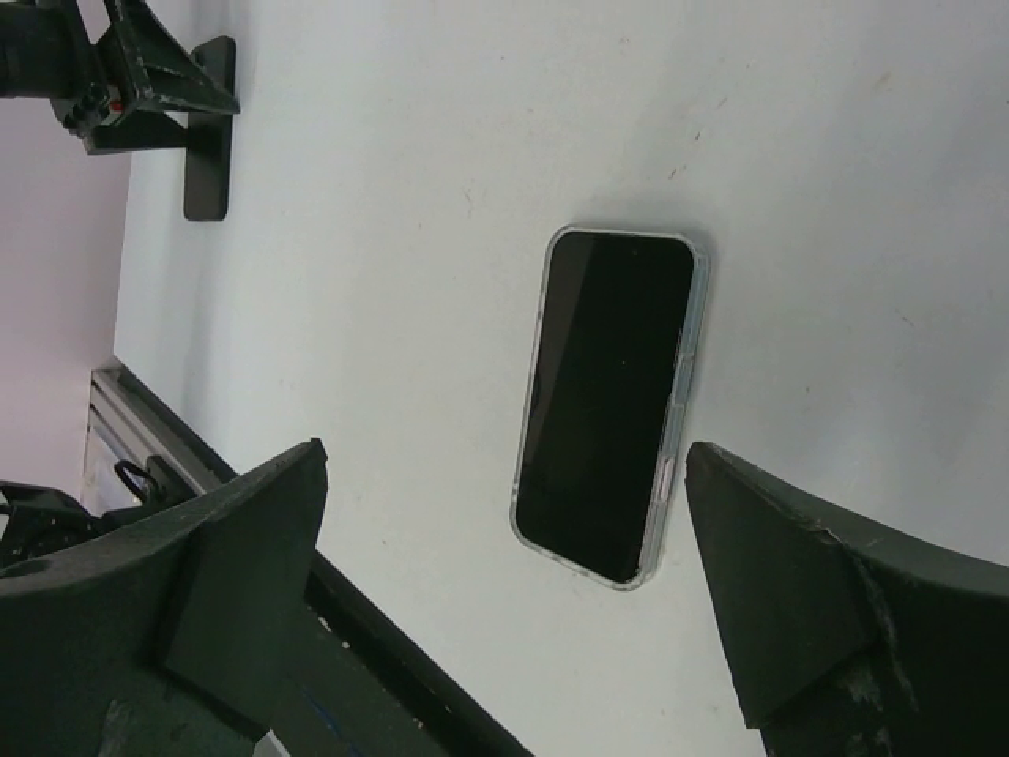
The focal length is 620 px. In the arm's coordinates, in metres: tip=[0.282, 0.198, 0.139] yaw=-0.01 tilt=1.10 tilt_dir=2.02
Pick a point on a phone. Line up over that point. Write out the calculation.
Phone: pixel (621, 300)
Where the gripper would land: (716, 433)
Offset right in the picture ≈ -0.034 m
Offset up in the picture ≈ 0.055 m
Picture right, in the arm's axes = (cos(yaw), sin(yaw)) = (cos(-0.01), sin(-0.01)) = (1.000, -0.010)
Picture up, in the arm's axes = (-sin(yaw), cos(yaw)) = (0.010, 1.000)
Move = offset right * picture right + offset up * picture up = -0.034 * (1.000, -0.010) + 0.055 * (0.010, 1.000) = (-0.033, 0.055) m
Goal = tip + move = (0.282, 0.198) + (-0.033, 0.055) = (0.249, 0.253) m
Length of the move = sqrt((-0.033)^2 + 0.055^2) = 0.064 m
Lined up before the move (within 0.02 m)? 0.064 >= 0.02, so no
